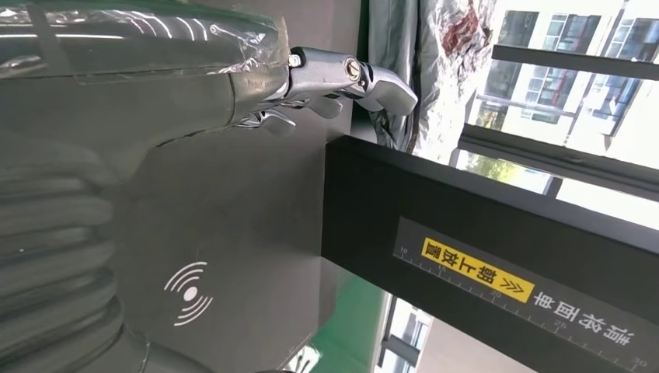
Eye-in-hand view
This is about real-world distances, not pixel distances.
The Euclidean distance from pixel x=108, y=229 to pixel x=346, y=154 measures 217 mm.
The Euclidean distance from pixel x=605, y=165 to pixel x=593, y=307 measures 2904 mm.
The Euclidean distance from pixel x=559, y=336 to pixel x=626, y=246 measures 98 mm.
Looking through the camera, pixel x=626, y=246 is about 226 mm away.
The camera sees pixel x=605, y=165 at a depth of 2473 mm.
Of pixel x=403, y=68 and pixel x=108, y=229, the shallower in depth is pixel x=108, y=229.
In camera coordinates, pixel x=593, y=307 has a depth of 252 mm.
